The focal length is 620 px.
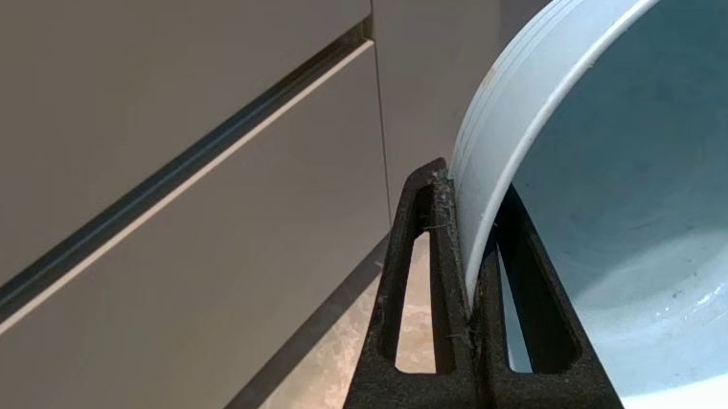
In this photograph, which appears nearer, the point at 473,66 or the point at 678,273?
the point at 678,273

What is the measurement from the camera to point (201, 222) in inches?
22.43

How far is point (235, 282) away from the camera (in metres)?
0.644

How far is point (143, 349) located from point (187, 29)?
11.22 inches

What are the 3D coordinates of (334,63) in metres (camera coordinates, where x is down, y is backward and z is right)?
(-0.143, -0.645, -0.029)

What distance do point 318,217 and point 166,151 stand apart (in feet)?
0.818

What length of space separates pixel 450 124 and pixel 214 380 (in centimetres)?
47.9

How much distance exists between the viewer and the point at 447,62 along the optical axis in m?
0.826

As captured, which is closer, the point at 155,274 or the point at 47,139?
the point at 47,139

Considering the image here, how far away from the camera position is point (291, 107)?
0.606 m

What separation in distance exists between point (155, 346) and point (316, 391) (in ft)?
1.032

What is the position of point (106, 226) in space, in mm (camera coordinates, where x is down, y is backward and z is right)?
(18, -498, -199)

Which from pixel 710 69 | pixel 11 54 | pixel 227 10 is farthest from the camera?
pixel 227 10

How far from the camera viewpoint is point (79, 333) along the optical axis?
0.505 m

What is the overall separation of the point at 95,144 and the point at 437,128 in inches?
20.55

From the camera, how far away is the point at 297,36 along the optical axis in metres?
0.574

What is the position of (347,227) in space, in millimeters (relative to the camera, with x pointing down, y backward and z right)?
(30, -787, -20)

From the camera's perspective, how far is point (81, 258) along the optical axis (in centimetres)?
49.1

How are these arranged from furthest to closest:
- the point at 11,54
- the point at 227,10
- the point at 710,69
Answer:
the point at 227,10, the point at 11,54, the point at 710,69

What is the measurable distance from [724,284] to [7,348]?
1.500ft

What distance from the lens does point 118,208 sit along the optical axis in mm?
502

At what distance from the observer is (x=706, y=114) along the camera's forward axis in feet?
0.626

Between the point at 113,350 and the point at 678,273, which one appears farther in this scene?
the point at 113,350
